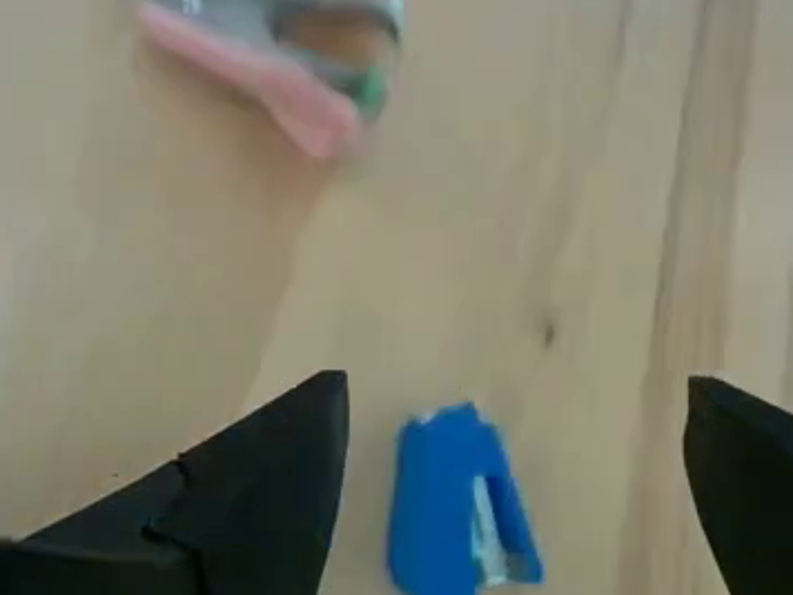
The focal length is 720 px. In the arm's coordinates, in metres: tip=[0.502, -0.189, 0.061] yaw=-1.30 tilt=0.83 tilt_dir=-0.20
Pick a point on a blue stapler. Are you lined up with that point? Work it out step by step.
Blue stapler: at (459, 520)
Where the gripper would land if lowered vertically: (384, 450)
Error right in the picture ≈ 0.014 m
Error up in the picture ≈ -0.014 m
Picture right, in the arm's axes = (cos(yaw), sin(yaw)) = (cos(-1.30), sin(-1.30)) = (0.267, -0.964)
Picture up, in the arm's axes = (-sin(yaw), cos(yaw)) = (0.964, 0.267)
Move = error right * picture right + error up * picture up = 0.014 * (0.267, -0.964) + (-0.014) * (0.964, 0.267) = (-0.010, -0.017) m
Goal = tip + move = (0.502, -0.189) + (-0.010, -0.017) = (0.492, -0.206) m
Length of the move = sqrt((-0.010)^2 + (-0.017)^2) = 0.01972 m
Lined up (within 0.02 m)? 0.01972 < 0.02, so yes
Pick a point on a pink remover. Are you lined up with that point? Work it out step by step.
Pink remover: at (272, 23)
Where the gripper would land if lowered vertically: (384, 450)
Error right in the picture ≈ -0.034 m
Error up in the picture ≈ 0.094 m
Picture right, in the arm's axes = (cos(yaw), sin(yaw)) = (cos(-1.30), sin(-1.30)) = (0.267, -0.964)
Picture up, in the arm's axes = (-sin(yaw), cos(yaw)) = (0.964, 0.267)
Move = error right * picture right + error up * picture up = -0.034 * (0.267, -0.964) + 0.094 * (0.964, 0.267) = (0.082, 0.058) m
Goal = tip + move = (0.502, -0.189) + (0.082, 0.058) = (0.584, -0.131) m
Length of the move = sqrt(0.082^2 + 0.058^2) = 0.100 m
Lined up (within 0.02 m)? 0.100 >= 0.02, so no
